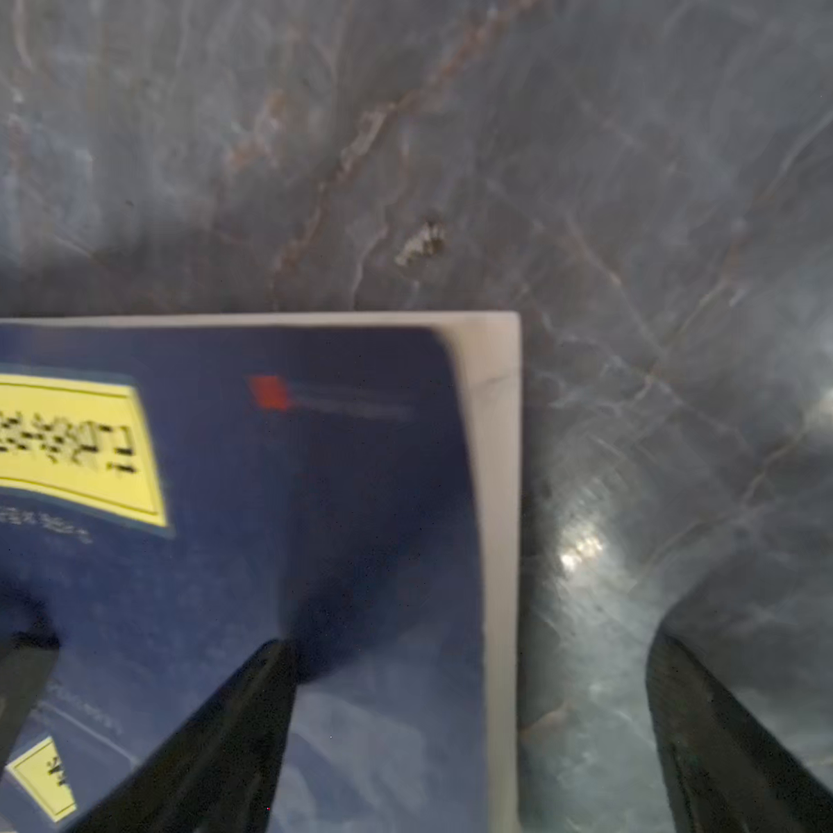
**Alignment check: must the book move left or right in the picture to be in line with the fixed gripper?**
right

**Say the robot moves its gripper 6 cm forward in the direction it's pointing. Would the fingertips end up short of where they'd be level with the yellow title label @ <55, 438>?**
No.

**where is the book @ <170, 493> relative to the yellow title label @ <55, 438> in camera left/right, up/down, forward/back terms? Use centimetres.**
3.2 right; 1.1 down; 0.6 back

